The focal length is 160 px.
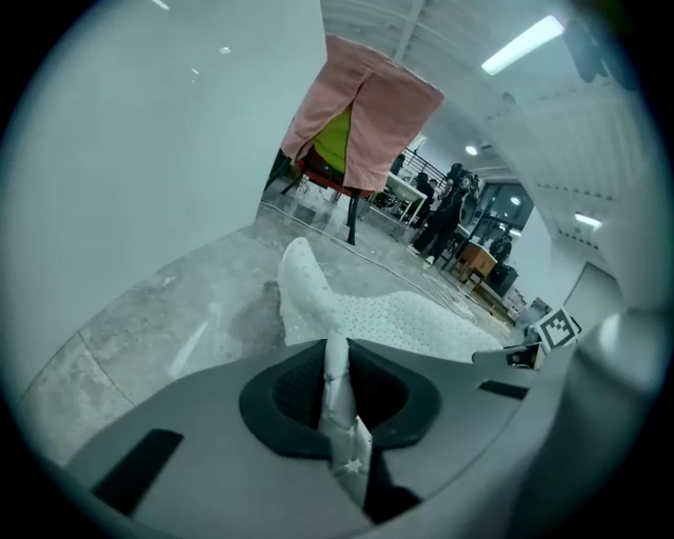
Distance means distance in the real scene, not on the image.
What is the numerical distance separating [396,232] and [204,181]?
2570mm

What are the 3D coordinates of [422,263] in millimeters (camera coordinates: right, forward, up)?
(988, 1663, 8)

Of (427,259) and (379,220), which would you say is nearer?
(427,259)

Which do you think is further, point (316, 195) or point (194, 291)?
point (316, 195)

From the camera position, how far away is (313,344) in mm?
95

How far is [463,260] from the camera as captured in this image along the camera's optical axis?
2.635 meters

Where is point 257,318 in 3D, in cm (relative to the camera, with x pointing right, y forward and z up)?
(-11.6, 21.5, -8.1)

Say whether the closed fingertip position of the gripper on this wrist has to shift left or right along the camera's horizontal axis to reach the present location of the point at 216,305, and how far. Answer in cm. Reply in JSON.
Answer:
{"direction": "left", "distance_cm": 17.9}

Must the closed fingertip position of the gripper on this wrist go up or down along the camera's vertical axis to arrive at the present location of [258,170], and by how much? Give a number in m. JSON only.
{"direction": "up", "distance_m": 0.296}

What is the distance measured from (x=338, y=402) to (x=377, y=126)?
819 mm

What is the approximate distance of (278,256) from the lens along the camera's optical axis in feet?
1.276

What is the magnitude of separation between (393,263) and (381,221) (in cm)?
176.7

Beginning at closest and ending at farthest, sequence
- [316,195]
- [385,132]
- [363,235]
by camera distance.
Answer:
[385,132] → [363,235] → [316,195]

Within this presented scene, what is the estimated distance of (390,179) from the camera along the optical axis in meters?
2.025

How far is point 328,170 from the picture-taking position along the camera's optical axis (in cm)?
68.8

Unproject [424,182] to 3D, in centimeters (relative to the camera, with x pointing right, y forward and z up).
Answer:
(182.8, 278.3, 167.8)

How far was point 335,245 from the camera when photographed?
67.1 centimetres

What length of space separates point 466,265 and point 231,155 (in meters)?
3.573

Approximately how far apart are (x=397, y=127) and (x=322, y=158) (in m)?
0.424

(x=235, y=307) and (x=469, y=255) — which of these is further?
(x=469, y=255)

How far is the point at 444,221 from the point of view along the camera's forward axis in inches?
76.79

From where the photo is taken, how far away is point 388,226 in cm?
248.6

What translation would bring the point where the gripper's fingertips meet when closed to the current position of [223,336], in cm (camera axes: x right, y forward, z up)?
(-14.8, 5.5, -3.7)

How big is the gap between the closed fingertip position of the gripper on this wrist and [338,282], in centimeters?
31.4

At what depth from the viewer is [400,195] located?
2200mm

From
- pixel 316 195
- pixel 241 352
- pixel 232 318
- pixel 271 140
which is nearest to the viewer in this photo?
pixel 241 352

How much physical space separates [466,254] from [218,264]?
3638 mm
